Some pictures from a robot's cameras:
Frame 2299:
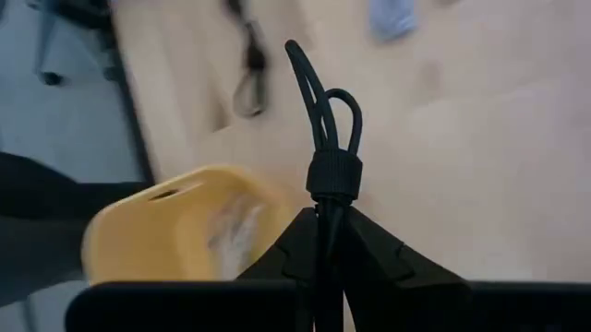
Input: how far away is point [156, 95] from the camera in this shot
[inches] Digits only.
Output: 11.6
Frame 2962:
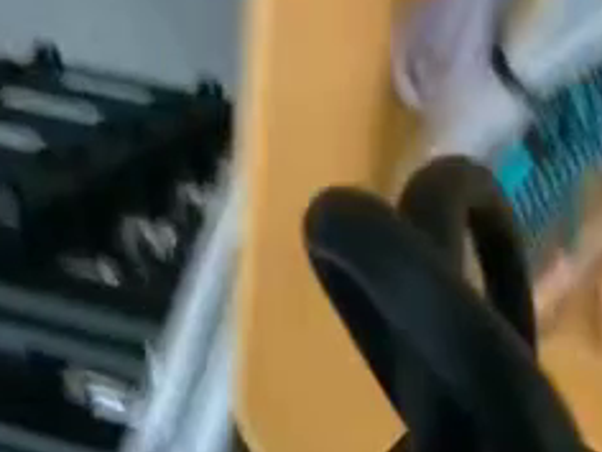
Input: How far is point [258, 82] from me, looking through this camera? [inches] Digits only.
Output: 5.9
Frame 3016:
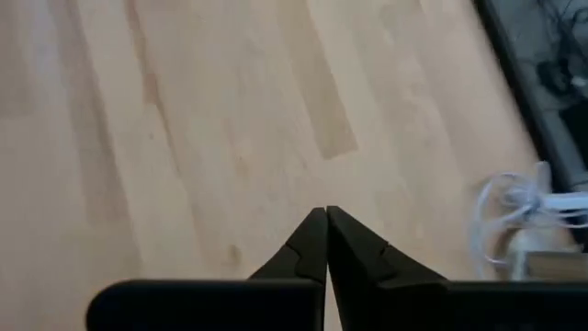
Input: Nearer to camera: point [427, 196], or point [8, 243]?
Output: point [8, 243]
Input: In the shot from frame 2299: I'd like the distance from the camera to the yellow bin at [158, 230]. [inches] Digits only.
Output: 9.9
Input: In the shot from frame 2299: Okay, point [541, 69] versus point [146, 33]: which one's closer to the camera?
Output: point [541, 69]
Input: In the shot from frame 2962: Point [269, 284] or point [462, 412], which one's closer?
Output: point [462, 412]
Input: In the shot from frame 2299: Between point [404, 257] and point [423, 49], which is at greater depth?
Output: point [423, 49]
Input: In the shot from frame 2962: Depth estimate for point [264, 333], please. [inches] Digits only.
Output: 6.7
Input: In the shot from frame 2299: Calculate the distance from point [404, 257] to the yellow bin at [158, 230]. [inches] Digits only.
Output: 9.3
